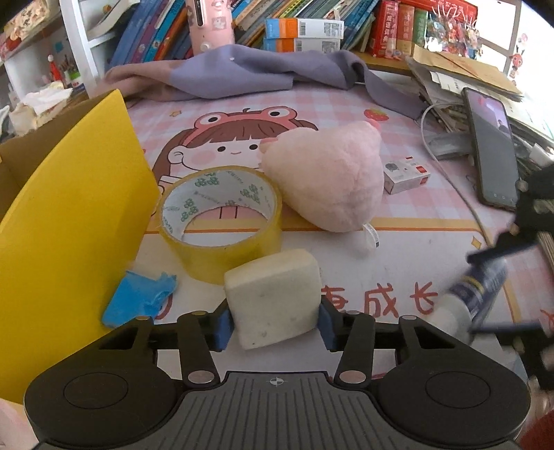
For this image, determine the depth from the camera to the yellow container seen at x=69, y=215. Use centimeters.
Approx. 11.6 cm

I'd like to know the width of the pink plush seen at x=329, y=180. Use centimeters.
Approx. 7.5 cm

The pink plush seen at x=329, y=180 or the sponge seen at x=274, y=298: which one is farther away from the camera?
The pink plush

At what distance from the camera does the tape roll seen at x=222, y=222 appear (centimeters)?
Approx. 21.3 cm

